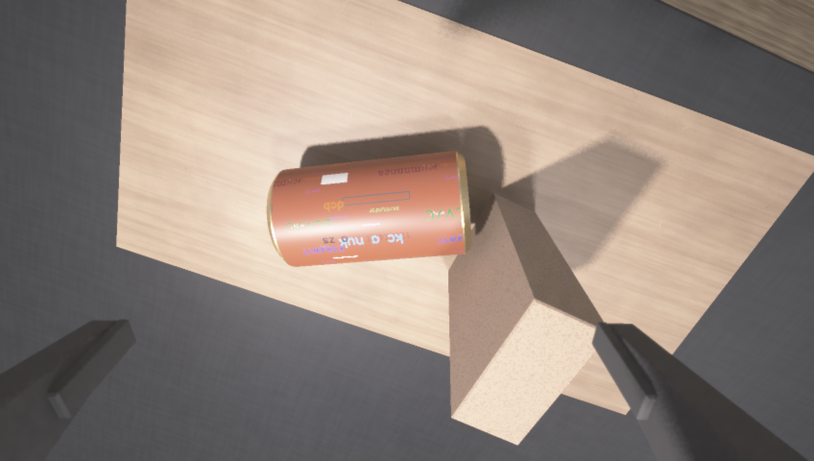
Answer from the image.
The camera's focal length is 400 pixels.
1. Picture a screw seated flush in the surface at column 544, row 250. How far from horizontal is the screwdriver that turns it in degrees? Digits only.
0
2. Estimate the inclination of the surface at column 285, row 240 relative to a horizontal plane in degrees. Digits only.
5
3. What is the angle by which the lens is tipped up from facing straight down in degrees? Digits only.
23
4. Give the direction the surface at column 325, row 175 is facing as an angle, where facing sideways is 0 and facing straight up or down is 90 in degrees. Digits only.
23
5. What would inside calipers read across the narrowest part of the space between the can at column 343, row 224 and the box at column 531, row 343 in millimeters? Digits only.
4
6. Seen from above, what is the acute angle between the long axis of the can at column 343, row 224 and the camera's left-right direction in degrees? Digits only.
7
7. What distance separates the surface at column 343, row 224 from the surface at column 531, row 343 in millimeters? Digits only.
124
